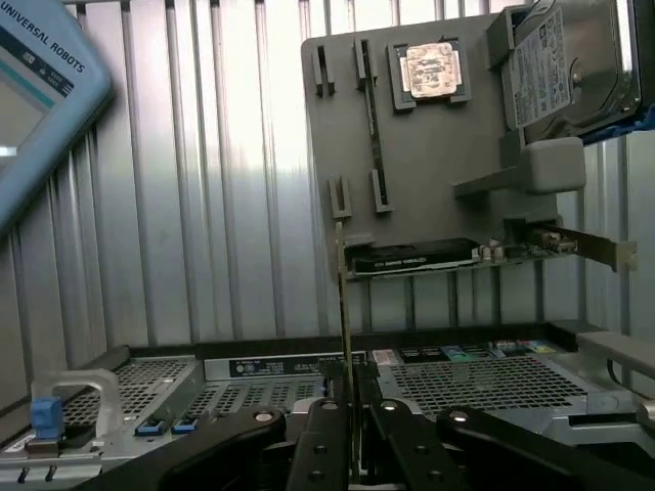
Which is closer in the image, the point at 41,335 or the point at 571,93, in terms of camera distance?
the point at 571,93

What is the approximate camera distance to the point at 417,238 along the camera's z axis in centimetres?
35.1

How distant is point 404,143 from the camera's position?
0.349 meters

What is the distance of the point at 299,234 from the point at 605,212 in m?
0.278

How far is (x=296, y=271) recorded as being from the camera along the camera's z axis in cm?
36.3

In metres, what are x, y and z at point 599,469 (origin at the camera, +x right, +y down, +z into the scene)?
(0.054, 0.043, 0.078)

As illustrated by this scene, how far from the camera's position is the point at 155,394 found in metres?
0.283

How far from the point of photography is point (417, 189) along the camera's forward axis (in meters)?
0.351

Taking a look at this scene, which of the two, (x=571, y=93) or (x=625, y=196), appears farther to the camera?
(x=625, y=196)

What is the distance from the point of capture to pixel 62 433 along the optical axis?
0.222m

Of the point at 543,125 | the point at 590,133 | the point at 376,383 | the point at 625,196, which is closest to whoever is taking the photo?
the point at 376,383

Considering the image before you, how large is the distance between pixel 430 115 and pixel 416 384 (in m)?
0.223

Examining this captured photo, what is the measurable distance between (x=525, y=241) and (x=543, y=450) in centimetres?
27.3

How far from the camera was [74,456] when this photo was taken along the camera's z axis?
8.18 inches

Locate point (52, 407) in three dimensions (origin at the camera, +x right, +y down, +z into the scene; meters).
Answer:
(-0.145, 0.083, 0.210)

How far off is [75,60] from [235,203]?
16.9cm

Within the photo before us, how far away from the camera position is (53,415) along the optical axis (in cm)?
21.1

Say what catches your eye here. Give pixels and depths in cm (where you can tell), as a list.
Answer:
- ram (344, 327)
- teach pendant (41, 92): 32.7 cm
